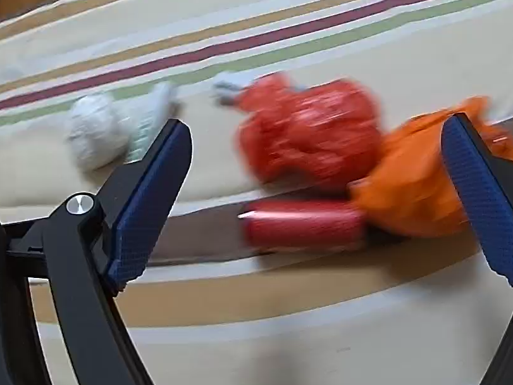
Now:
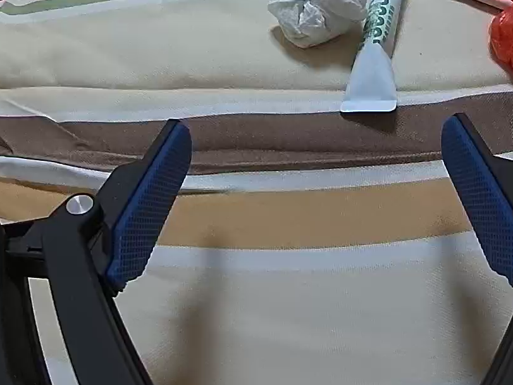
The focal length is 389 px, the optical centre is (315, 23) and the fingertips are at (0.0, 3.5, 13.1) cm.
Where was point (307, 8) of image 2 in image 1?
[80, 142]
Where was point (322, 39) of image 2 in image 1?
[101, 163]
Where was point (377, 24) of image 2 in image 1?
[137, 147]
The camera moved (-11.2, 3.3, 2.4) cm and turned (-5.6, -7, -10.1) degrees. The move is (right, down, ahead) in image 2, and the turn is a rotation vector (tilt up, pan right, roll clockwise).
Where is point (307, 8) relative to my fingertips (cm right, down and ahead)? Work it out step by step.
Match in image 1: (80, 142)
Lens distortion: too large to triangulate
Estimated depth: about 17.6 cm
Right of the camera = (x - centre x) * depth / focal length = (307 - 315) * 17.6 / 389 = -0.4 cm
Down from the camera = (y - centre y) * depth / focal length = (8 - 23) * 17.6 / 389 = -0.7 cm
From the fingertips = (right, down, depth) - fingertips = (-0.4, -0.7, 17.6) - (0.0, 3.5, 13.1) = (-0.4, -4.2, 4.5) cm
Between the fingers? no
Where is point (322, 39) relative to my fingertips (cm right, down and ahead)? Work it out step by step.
Match in image 1: (101, 163)
Lens distortion: too large to triangulate
Estimated depth: about 18.4 cm
Right of the camera = (x - centre x) * depth / focal length = (322 - 315) * 18.4 / 389 = 0.3 cm
Down from the camera = (y - centre y) * depth / focal length = (39 - 23) * 18.4 / 389 = 0.8 cm
From the fingertips = (right, down, depth) - fingertips = (0.3, 0.8, 18.4) - (0.0, 3.5, 13.1) = (0.3, -2.7, 5.3) cm
Between the fingers? no
